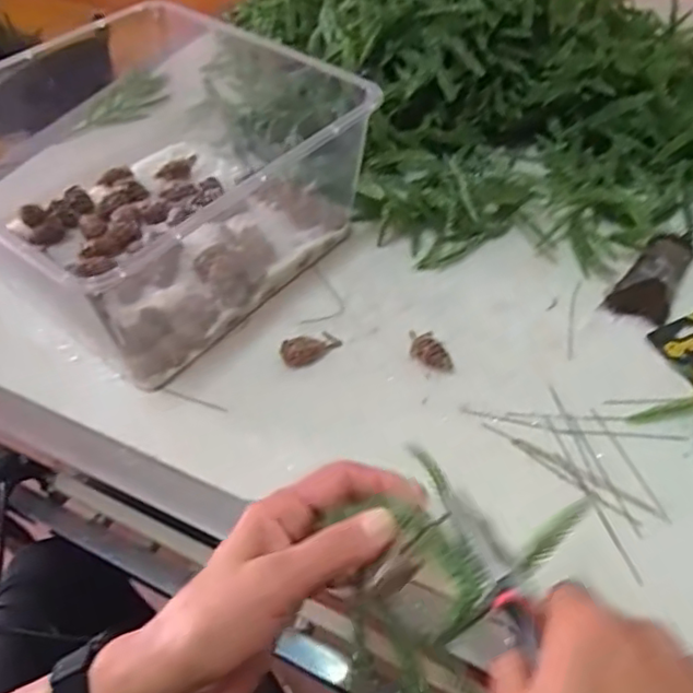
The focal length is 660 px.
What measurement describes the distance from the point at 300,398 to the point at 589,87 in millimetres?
439

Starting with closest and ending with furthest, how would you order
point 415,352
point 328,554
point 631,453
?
point 328,554 → point 631,453 → point 415,352

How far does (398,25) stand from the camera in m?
0.634

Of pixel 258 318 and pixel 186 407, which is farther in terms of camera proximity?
pixel 258 318

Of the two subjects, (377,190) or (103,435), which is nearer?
(103,435)

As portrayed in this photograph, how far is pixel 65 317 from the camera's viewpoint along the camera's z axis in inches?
21.34

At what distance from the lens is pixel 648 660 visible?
22.3cm

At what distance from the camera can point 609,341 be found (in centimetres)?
54.4

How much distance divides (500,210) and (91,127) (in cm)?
47.1

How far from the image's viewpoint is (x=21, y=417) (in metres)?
0.508

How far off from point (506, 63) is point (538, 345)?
0.973 feet

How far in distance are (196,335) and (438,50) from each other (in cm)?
36.8

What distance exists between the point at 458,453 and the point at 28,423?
32.6cm

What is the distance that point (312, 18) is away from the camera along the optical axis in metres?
0.718

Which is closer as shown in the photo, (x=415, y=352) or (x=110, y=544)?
(x=415, y=352)

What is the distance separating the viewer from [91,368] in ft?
1.740

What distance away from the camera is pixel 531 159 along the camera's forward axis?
69.3 centimetres

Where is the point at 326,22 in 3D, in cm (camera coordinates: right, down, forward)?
(-2.1, -33.8, 67.6)

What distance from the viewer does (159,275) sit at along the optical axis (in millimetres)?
554

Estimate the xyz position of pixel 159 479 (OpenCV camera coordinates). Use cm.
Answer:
(-13.2, 9.3, 46.5)

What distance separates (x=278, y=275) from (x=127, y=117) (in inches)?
13.30

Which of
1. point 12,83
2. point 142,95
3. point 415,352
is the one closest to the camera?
point 415,352

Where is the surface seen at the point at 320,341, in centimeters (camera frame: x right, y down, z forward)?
(-2.1, -0.4, 53.4)
